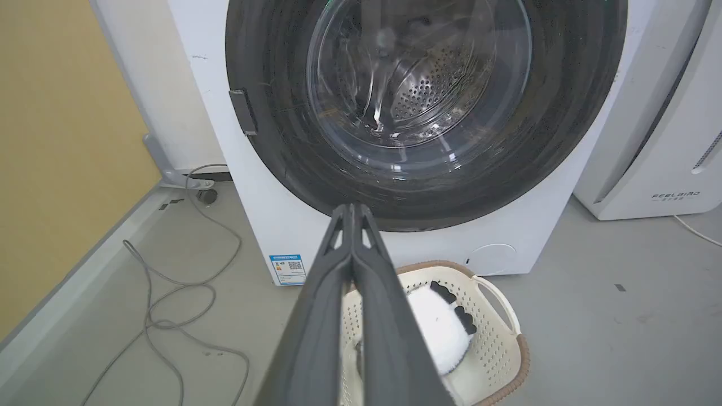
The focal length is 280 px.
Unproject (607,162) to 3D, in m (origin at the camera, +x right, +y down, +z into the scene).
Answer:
(0.690, -0.094, 0.733)

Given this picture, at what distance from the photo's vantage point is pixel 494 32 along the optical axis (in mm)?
366

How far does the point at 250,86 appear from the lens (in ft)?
1.163

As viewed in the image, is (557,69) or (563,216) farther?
(563,216)

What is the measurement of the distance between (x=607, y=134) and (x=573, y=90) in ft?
1.817

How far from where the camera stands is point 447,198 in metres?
0.454

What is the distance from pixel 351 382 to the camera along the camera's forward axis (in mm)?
477

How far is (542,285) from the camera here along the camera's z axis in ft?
2.133

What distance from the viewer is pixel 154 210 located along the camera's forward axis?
1.001 meters

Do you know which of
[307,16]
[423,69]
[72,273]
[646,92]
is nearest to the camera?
[307,16]

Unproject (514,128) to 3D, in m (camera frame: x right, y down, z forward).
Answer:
(0.227, -0.098, 0.394)

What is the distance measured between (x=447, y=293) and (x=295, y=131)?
39.5 cm

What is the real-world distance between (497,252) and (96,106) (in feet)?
3.746

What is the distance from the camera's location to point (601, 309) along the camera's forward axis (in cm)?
58.8

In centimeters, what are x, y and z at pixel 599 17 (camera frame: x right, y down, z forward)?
(27.7, -20.6, 29.5)

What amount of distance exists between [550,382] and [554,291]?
0.712 feet

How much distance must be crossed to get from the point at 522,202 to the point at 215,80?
546 millimetres

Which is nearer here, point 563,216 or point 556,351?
point 556,351

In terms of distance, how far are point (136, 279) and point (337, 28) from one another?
2.798ft

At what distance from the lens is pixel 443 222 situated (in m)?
0.478

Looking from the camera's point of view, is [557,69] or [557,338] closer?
[557,69]

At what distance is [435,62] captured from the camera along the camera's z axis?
408 millimetres

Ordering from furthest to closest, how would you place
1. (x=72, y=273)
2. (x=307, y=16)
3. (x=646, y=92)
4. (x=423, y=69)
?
(x=72, y=273) → (x=646, y=92) → (x=423, y=69) → (x=307, y=16)
